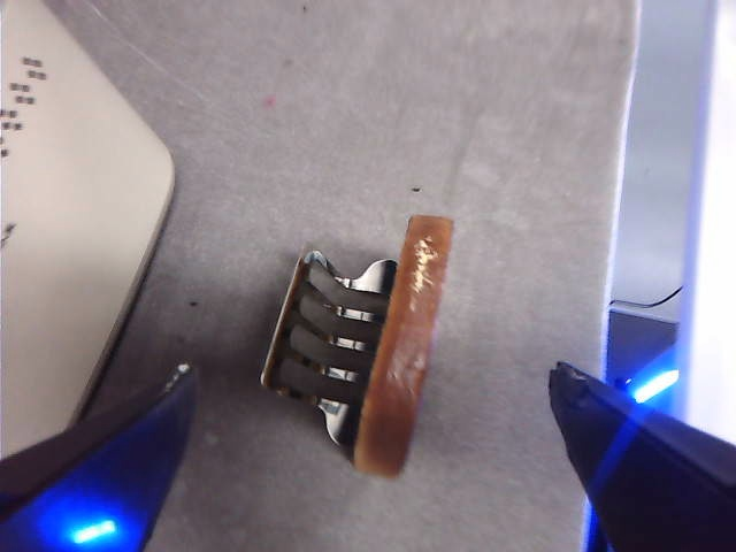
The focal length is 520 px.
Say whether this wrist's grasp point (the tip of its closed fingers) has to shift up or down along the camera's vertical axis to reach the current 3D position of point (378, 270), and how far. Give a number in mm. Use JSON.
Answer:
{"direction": "up", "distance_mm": 31}

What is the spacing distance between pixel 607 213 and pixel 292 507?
0.998ft

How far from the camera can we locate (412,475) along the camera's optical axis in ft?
0.968

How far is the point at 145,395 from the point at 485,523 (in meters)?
0.065

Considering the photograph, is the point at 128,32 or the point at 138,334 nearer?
the point at 138,334

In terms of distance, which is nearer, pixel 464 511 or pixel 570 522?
pixel 570 522

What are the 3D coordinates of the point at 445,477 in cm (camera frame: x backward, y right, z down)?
(-9.5, 1.3, 3.7)

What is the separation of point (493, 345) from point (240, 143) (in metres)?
0.231

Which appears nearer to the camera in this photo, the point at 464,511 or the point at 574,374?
the point at 464,511

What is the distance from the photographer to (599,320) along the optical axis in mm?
312

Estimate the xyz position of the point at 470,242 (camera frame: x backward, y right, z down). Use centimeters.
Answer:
(-33.7, 6.1, -2.2)

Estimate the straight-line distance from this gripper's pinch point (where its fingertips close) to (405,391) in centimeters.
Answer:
6.3

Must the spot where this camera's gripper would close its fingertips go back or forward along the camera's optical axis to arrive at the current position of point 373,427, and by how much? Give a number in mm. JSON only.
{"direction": "forward", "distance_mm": 61}

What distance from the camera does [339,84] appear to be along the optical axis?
0.391m

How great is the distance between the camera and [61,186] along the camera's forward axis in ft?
0.846

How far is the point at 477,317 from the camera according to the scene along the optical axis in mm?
321

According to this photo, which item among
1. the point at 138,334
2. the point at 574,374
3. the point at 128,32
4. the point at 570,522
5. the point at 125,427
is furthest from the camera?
the point at 128,32

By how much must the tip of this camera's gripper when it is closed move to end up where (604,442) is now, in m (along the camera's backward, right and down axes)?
(0.037, 0.042, 0.003)

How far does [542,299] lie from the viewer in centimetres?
32.0

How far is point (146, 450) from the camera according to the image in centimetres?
9.2

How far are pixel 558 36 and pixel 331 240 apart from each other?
0.731 feet

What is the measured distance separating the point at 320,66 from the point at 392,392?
11.57 inches

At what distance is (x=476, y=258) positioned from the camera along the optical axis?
1.094 ft

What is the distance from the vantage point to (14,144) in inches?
8.97

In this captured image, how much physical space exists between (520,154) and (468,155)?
0.034 meters

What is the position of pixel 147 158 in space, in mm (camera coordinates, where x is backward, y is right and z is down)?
(-322, -141, -73)

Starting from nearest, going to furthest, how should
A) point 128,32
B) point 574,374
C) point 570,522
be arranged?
point 570,522 → point 574,374 → point 128,32
